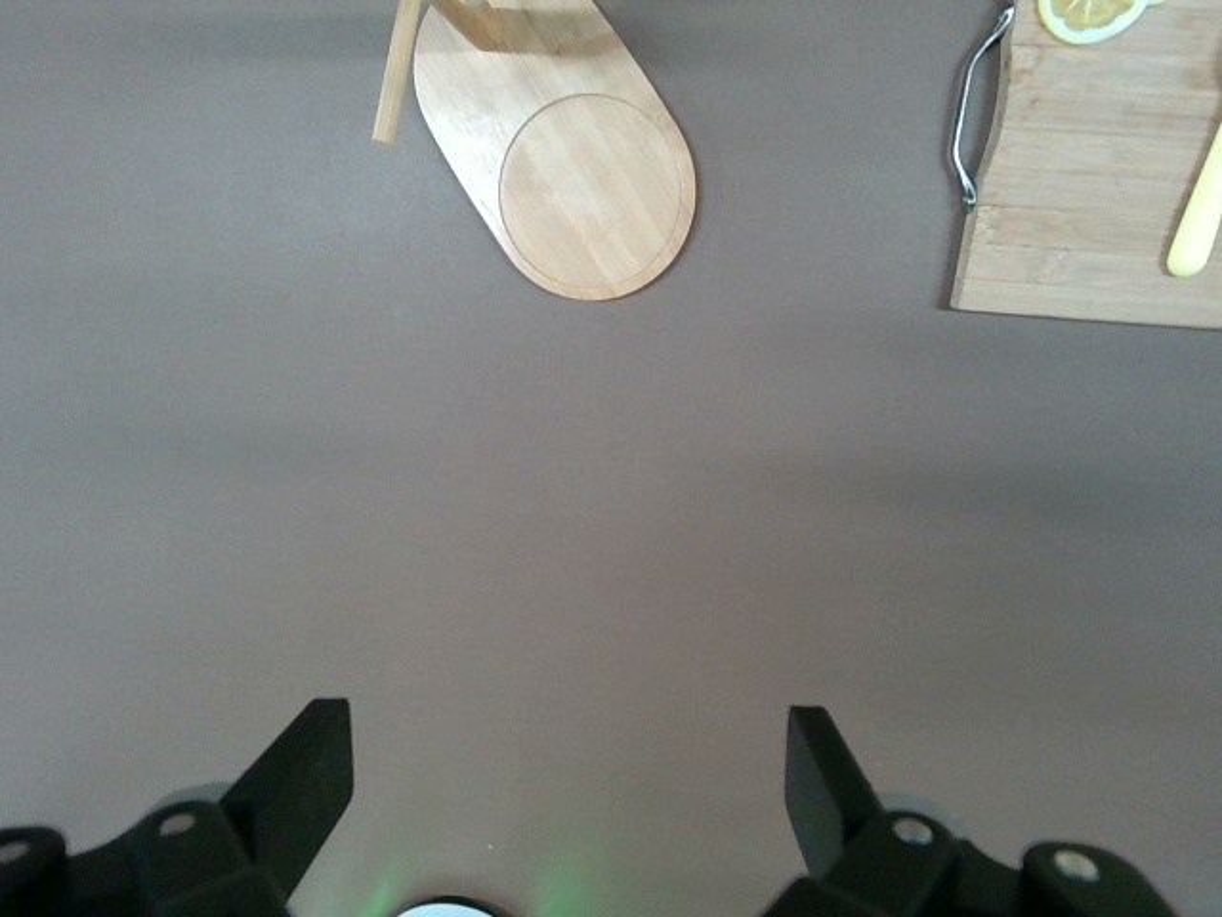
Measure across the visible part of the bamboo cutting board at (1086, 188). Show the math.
Real size ≈ 15.9 cm
Endpoints: (1086, 46), (1086, 319)
Apparent size = 319 - 46 = 273 px
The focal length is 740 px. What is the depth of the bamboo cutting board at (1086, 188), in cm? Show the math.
Distance = focal length · real size / apparent size = 740 · 15.9 / 273 = 43.1 cm
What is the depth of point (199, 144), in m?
0.50
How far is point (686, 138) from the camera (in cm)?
47.5
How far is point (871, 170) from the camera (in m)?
0.47
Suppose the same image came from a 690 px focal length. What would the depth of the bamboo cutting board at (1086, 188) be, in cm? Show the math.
Distance = focal length · real size / apparent size = 690 · 15.9 / 273 = 40.2 cm
